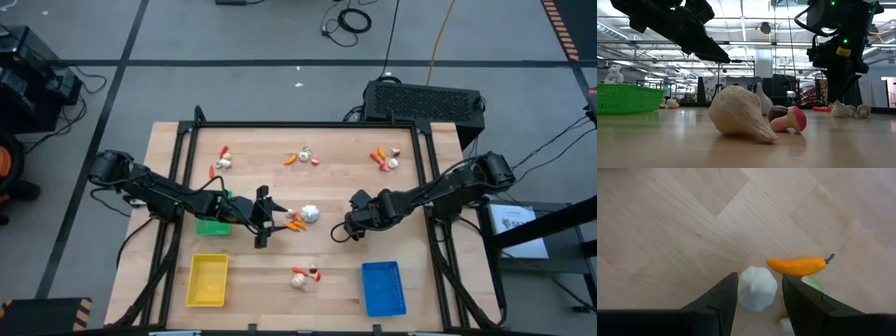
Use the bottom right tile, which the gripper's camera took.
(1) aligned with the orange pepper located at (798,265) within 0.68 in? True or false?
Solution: False.
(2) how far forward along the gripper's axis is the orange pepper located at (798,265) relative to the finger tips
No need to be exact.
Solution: Approx. 1 in.
